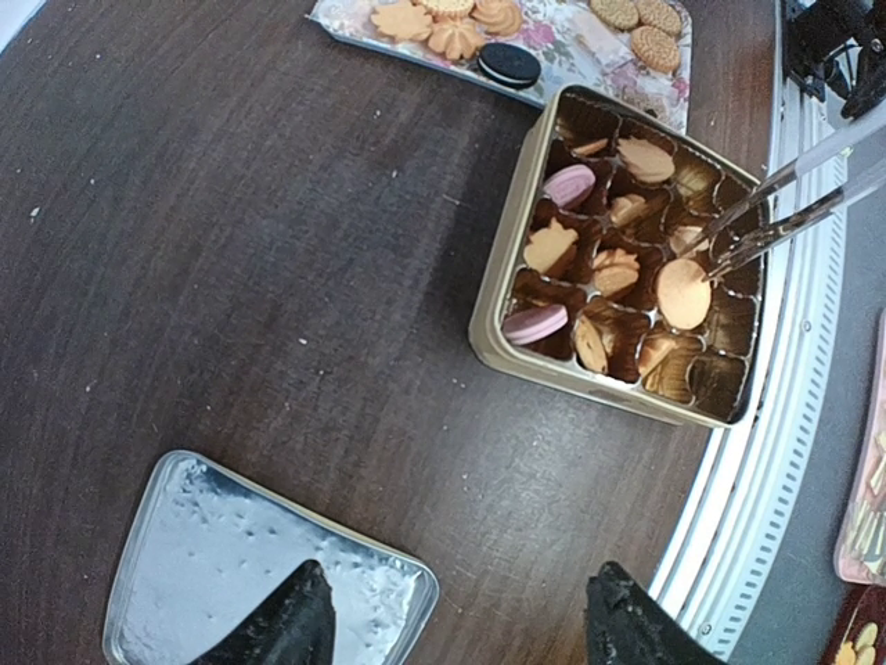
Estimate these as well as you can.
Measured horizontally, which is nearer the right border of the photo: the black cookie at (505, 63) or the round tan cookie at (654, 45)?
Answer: The round tan cookie.
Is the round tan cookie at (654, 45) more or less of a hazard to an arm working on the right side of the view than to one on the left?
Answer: More.
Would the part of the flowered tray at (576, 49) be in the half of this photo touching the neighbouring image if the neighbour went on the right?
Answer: Yes.
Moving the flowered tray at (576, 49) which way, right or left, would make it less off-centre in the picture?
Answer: Left.
